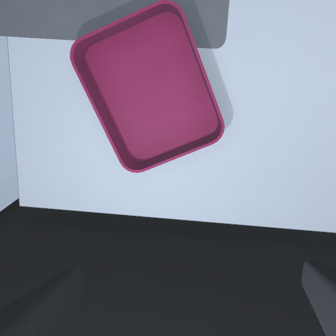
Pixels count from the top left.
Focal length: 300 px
**Question:** depth check: pixel (318, 204) vs pixel (122, 277), which is farther
Return JSON.
**Answer:** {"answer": "pixel (318, 204)"}

**Question:** Checking: how far is the tray at (149, 86) from my camera right now, in m? Return JSON.
**Answer:** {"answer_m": 0.428}

**Question:** Can you tell how far pixel (156, 170) is from the camera, in m? Return JSON.
**Answer:** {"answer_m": 0.468}

**Question:** Any idea how far the tray at (149, 86) is from pixel (86, 114), in m? Return JSON.
**Answer:** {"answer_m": 0.103}

**Question:** How distant is pixel (328, 100) from pixel (122, 277), in m? Return JSON.
**Answer:** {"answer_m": 0.381}

**Question:** Say whether pixel (205, 52) is located less than 0.24 meters from the camera that shot this. Return JSON.
**Answer:** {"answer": false}

